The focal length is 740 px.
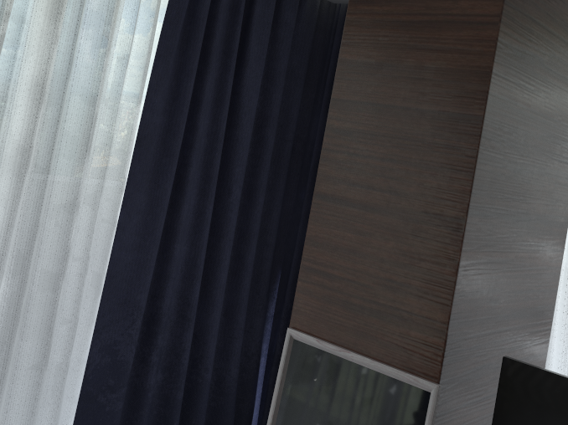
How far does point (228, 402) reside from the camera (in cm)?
391

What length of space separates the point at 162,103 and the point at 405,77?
4.84 ft

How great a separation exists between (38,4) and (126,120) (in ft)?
2.02

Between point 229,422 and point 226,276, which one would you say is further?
point 229,422

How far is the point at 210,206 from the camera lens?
3.51 meters

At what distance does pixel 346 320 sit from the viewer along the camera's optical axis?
2.13 metres

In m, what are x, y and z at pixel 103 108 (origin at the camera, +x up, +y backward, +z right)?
(0.43, -3.05, -0.75)

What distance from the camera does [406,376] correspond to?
78.3 inches

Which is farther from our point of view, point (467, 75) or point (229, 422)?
point (229, 422)

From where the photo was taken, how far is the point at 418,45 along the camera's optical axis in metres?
2.02

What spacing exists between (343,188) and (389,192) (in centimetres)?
15

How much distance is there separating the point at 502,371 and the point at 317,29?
2.44 metres

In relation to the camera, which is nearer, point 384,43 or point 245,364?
point 384,43

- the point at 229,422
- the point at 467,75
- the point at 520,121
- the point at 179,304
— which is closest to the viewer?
the point at 467,75

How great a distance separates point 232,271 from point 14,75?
1556 mm

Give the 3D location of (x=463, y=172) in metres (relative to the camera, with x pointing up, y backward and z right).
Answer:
(0.10, -1.92, 0.47)

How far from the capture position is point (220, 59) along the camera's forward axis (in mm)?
3433

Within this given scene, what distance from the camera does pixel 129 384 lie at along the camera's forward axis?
3.49 meters

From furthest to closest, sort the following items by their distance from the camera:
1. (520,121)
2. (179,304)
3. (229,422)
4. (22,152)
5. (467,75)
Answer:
1. (229,422)
2. (179,304)
3. (22,152)
4. (520,121)
5. (467,75)

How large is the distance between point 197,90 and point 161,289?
917 millimetres

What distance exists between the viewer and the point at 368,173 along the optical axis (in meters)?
2.11

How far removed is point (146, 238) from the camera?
10.8 feet

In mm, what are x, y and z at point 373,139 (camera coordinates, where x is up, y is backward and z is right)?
(209, -2099, 255)
